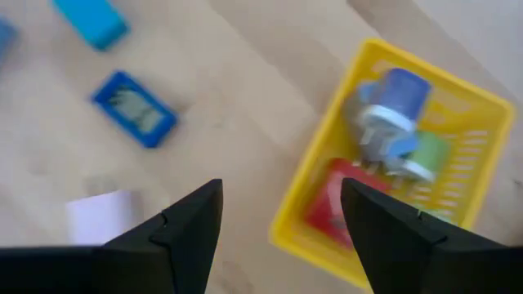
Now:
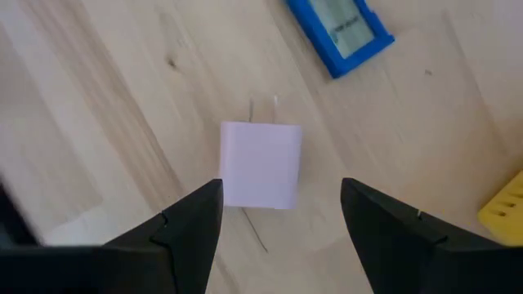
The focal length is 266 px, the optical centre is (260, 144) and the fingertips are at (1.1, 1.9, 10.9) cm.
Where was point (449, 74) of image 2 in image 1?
[234, 122]
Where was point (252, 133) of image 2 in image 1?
[86, 205]
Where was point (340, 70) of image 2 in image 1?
[150, 142]
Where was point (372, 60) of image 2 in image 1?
[173, 129]
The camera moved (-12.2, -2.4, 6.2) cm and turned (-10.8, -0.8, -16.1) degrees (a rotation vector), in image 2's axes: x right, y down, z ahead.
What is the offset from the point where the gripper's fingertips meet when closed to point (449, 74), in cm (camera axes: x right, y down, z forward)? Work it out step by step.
Match in image 1: (234, 122)
Lens distortion: small
Corrected for the turn = (234, 122) rotated by (10.8, 0.8, 16.1) degrees = (251, 65)
Shift in x = 251 - 449 = -198 px
Pixels from centre = 251 - 260 = -9 px
Depth = (focal length × move right - pixels from centre × move ahead) / shift = (266 × (-12.2) - (-9) × 6.2) / (-198) = (-3245.2 - (-55.8)) / (-198) = -3189.4 / (-198) = 16.1 cm
Right of the camera ≈ 11.6 cm
Down from the camera ≈ -4.3 cm
Offset = (right, down, depth) - fingertips = (11.6, -4.3, 16.1) - (1.1, 1.9, 10.9) = (10.5, -6.2, 5.2) cm
Between the fingers? no
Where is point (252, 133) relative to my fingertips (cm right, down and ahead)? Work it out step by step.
Match in image 1: (86, 205)
Lens distortion: small
Corrected for the turn = (86, 205) rotated by (10.8, 0.8, 16.1) degrees = (90, 105)
Shift in x = 90 - 252 = -162 px
Pixels from centre = 90 - 260 = -170 px
Depth = (focal length × move right - pixels from centre × move ahead) / shift = (266 × (-12.2) - (-170) × 6.2) / (-162) = (-3245.2 - (-1054)) / (-162) = -2191.2 / (-162) = 13.5 cm
Right of the camera = (x - centre x) × depth / focal length = (252 - 260) × 13.5 / 266 = -0.4 cm
Down from the camera = (y - centre y) × depth / focal length = (133 - 144) × 13.5 / 266 = -0.6 cm
Offset = (right, down, depth) - fingertips = (-0.4, -0.6, 13.5) - (1.1, 1.9, 10.9) = (-1.5, -2.5, 2.6) cm
Between the fingers? no
